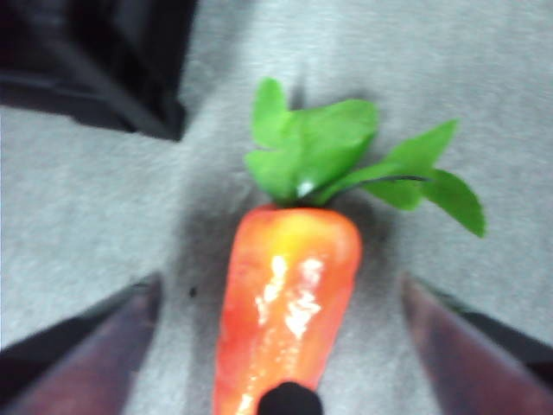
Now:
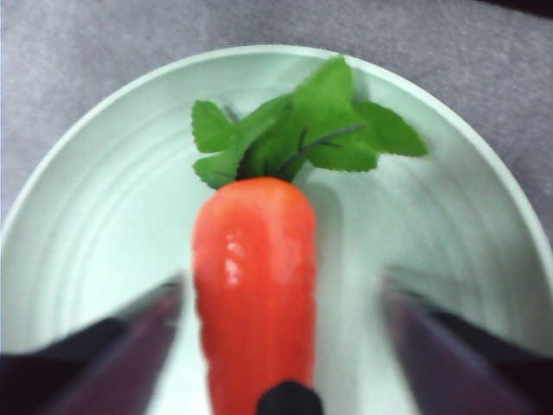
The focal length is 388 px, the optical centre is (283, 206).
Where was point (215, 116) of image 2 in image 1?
moved
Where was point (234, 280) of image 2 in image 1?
moved
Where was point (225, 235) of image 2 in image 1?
moved
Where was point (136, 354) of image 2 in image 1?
on the gripper
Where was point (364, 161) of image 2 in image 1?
moved
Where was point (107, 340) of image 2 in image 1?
on the gripper
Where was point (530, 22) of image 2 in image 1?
out of view
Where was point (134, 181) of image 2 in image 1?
out of view
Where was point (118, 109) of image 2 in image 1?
out of view
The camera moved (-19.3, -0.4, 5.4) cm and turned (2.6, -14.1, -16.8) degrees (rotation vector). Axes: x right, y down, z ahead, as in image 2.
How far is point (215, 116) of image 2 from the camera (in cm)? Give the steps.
Same point in image 1: it moved, so can't triangulate
Estimated depth ≈ 14.8 cm
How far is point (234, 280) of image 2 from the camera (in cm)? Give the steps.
Same point in image 1: it moved, so can't triangulate
Estimated depth ≈ 11.5 cm
